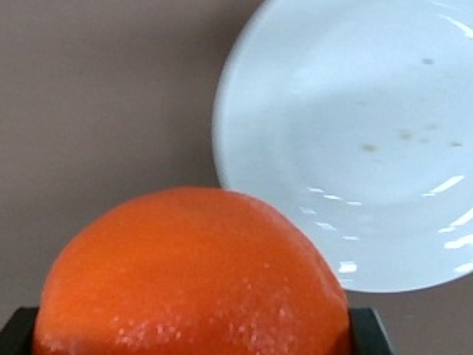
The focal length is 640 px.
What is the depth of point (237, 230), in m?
0.135
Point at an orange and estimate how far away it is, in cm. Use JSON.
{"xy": [191, 345], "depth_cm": 11.8}
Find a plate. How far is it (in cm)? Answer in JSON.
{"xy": [406, 92], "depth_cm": 39.6}
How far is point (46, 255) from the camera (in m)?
0.408
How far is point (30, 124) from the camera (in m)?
0.381
